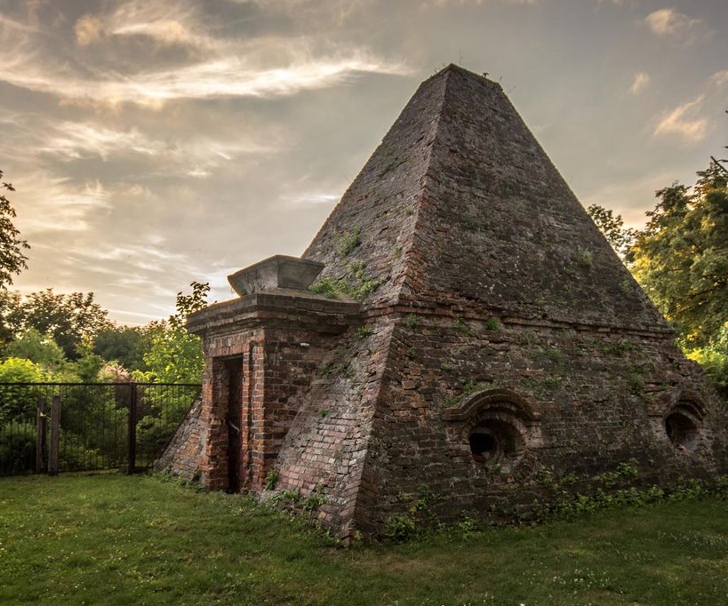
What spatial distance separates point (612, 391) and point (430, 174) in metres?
4.72

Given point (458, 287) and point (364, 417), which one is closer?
point (364, 417)

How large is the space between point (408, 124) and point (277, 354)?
6055mm

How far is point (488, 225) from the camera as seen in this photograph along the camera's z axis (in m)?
9.28

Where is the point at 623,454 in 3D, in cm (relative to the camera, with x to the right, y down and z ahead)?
(406, 238, 855)

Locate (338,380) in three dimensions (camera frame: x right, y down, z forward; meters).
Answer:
(-0.37, 1.10, 7.60)

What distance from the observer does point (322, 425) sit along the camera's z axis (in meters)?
7.28

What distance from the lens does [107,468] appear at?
1152cm

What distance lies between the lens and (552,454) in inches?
307

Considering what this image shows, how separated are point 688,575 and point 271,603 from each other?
4.07 meters

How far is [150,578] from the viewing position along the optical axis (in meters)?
4.91

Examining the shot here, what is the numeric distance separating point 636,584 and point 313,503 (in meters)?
3.45

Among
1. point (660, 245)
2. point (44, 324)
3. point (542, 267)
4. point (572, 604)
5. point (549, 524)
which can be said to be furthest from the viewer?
point (44, 324)

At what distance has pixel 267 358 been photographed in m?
7.81

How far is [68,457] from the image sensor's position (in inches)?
474

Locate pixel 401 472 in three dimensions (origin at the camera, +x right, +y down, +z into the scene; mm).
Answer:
(443, 2015, 6406)

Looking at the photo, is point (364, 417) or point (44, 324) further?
point (44, 324)

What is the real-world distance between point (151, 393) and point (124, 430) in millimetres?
1844

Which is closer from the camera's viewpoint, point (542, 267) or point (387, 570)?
point (387, 570)

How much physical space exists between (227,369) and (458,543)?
511 cm

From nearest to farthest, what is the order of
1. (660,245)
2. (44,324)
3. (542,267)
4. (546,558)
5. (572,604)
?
(572,604) < (546,558) < (542,267) < (660,245) < (44,324)

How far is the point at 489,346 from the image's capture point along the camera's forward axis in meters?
8.03

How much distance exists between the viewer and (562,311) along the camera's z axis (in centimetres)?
918
